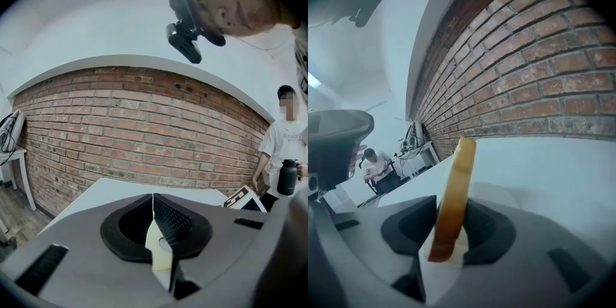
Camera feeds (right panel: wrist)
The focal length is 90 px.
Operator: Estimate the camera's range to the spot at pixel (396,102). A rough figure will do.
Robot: Somewhere near 156cm.
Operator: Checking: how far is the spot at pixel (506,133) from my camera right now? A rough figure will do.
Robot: Estimated at 39cm.
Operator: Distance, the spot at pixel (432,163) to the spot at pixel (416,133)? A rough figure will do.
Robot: I get 115cm.
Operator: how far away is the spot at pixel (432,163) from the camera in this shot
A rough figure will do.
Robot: About 218cm.
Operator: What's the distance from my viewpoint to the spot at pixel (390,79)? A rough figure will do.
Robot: About 106cm.
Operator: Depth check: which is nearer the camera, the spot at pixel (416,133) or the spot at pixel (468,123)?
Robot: The spot at pixel (468,123) is the nearer one.
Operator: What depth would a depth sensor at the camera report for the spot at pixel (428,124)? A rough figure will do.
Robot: Its depth is about 114cm.
